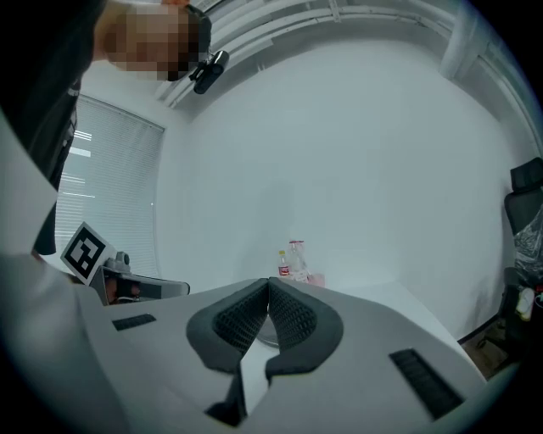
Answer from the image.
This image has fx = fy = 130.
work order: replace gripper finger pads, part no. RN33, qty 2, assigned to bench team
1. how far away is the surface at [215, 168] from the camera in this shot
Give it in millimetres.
951
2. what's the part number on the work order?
RN33
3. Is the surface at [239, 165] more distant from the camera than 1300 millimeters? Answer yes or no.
No
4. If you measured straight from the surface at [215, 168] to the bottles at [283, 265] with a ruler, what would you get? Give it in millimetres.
870
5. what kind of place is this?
it's an indoor room with plain white walls and a window with blinds.
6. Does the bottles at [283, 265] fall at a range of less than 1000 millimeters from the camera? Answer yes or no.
Yes
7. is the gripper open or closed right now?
closed, the tips are together
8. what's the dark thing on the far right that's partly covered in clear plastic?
it looks like an office chair.
